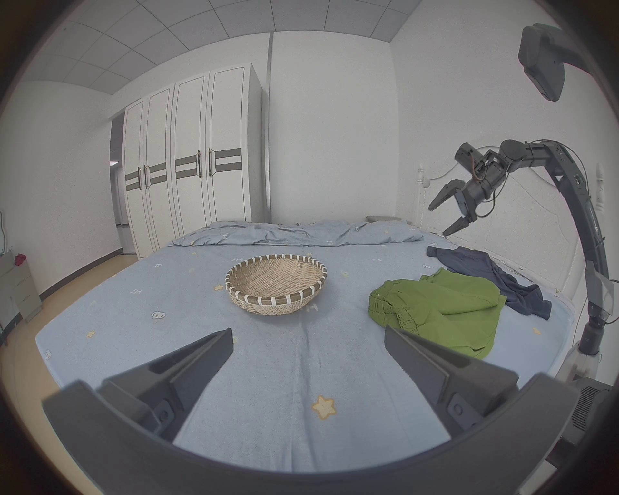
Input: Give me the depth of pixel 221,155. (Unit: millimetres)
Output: 1201 mm.
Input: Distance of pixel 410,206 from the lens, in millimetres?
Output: 1599 mm.
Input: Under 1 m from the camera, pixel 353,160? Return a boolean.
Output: False
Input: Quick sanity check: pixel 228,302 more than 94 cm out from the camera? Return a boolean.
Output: False
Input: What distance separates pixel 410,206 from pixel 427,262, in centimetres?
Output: 119.5 cm.
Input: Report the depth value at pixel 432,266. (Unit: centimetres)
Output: 62.5 cm.
